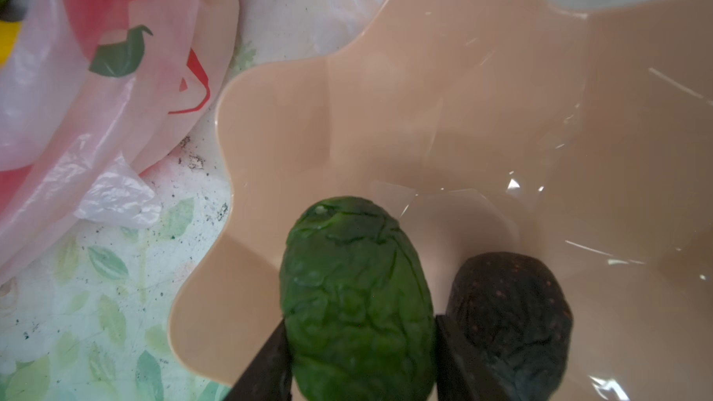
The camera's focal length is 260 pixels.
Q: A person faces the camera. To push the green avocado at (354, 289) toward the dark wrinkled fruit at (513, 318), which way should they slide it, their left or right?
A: Left.
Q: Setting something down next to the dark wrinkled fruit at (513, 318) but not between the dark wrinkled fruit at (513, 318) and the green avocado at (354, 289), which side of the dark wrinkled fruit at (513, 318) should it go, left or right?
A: Right.
